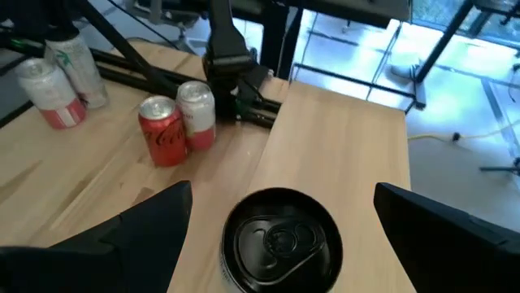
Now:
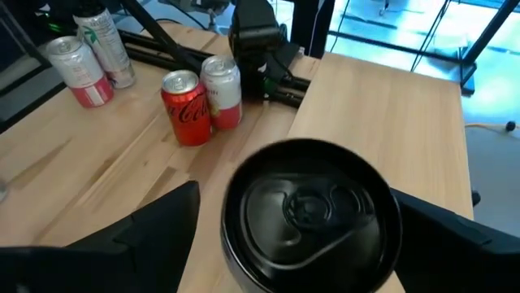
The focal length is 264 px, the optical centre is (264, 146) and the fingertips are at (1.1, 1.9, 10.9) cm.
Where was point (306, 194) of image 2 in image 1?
[279, 231]
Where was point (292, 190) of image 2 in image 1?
[269, 228]
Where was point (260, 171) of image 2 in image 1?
[246, 214]
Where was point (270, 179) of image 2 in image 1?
[254, 220]
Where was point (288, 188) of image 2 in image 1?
[266, 226]
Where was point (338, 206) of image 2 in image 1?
[301, 238]
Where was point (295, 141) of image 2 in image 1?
[271, 189]
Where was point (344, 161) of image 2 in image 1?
[306, 207]
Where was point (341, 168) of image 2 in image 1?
[304, 212]
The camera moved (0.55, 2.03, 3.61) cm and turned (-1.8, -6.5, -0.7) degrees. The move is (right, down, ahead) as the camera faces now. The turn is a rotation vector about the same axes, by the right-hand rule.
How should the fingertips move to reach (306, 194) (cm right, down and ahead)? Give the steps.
Same point in image 1: (279, 231)
Lens distortion: small
Corrected for the turn = (279, 231) rotated by (1.8, 6.5, 0.7) degrees = (308, 223)
Parallax in y = 223 - 194 = 29 px
Pixels from centre = 223 - 146 = 77 px
Depth = (focal length · move down - pixels from centre · move ahead) / parallax = (264 · 2.03 - 77 · 3.61) / 29 = (535.92 - 277.97) / 29 = 257.95 / 29 = 8.9 cm
Right of the camera = (x - centre x) · depth / focal length = (306 - 264) · 8.9 / 264 = 1.4 cm
Down from the camera = (y - centre y) · depth / focal length = (194 - 146) · 8.9 / 264 = 1.6 cm
Offset = (right, down, depth) - fingertips = (1.4, 1.6, 8.9) - (1.1, 1.9, 10.9) = (0.3, -0.3, -2.0) cm
Between the fingers? yes
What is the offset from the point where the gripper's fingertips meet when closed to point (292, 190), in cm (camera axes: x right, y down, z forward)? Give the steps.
Same point in image 1: (269, 228)
Lens distortion: small
Corrected for the turn = (269, 228) rotated by (1.8, 6.5, 0.7) degrees = (298, 220)
Parallax in y = 220 - 190 = 30 px
Pixels from centre = 220 - 146 = 74 px
Depth = (focal length · move down - pixels from centre · move ahead) / parallax = (264 · 2.03 - 74 · 3.61) / 30 = (535.92 - 267.14) / 30 = 268.78 / 30 = 9.0 cm
Right of the camera = (x - centre x) · depth / focal length = (292 - 264) · 9.0 / 264 = 1.0 cm
Down from the camera = (y - centre y) · depth / focal length = (190 - 146) · 9.0 / 264 = 1.5 cm
Offset = (right, down, depth) - fingertips = (1.0, 1.5, 9.0) - (1.1, 1.9, 10.9) = (-0.1, -0.4, -1.9) cm
Between the fingers? maybe
